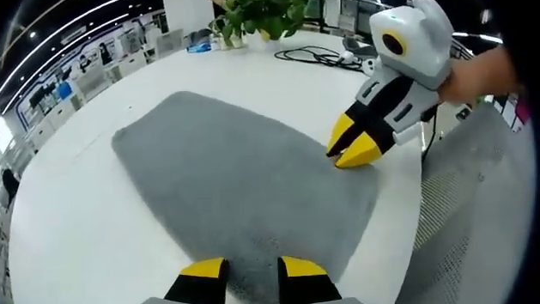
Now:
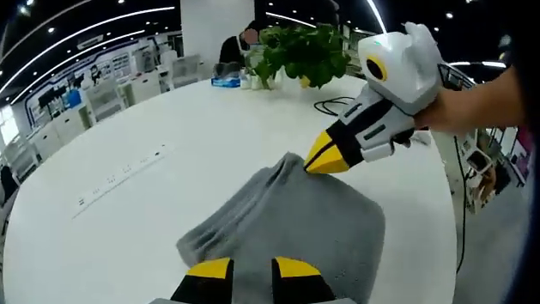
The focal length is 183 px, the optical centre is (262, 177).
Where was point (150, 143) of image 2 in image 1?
[127, 104]
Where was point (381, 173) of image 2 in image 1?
[322, 97]
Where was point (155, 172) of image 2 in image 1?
[127, 120]
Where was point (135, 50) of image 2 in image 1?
[120, 34]
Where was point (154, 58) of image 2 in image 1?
[139, 39]
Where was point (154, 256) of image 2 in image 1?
[113, 170]
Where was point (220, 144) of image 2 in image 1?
[178, 92]
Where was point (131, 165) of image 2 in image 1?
[111, 121]
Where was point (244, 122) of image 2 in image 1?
[203, 74]
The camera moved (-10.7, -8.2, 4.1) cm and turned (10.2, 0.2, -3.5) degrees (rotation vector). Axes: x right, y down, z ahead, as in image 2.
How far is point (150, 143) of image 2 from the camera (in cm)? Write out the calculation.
In image 1: (127, 104)
Lens distortion: too large to triangulate
Depth ≈ 38.1 cm
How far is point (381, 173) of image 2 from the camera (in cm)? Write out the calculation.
In image 1: (322, 97)
Lens distortion: too large to triangulate
Depth ≈ 30.0 cm
